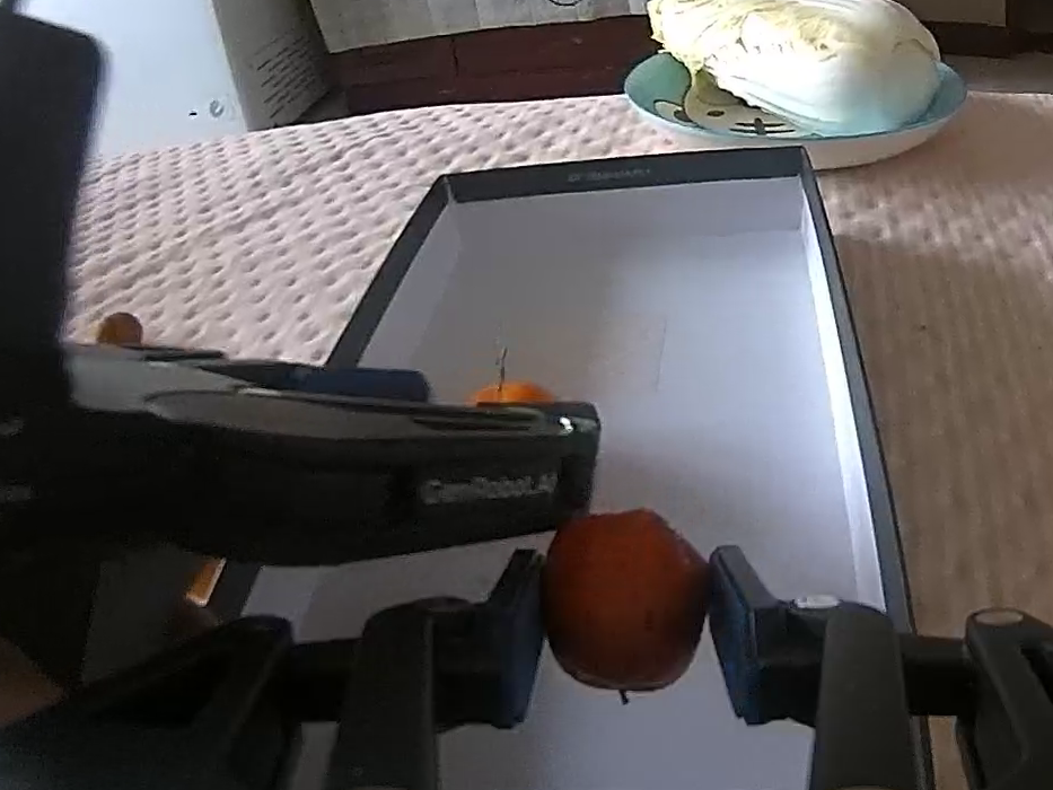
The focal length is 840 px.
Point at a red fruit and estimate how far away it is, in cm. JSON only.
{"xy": [626, 612], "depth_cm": 11.4}
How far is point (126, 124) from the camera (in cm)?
176.6
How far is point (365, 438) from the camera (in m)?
0.127
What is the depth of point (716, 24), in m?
0.468
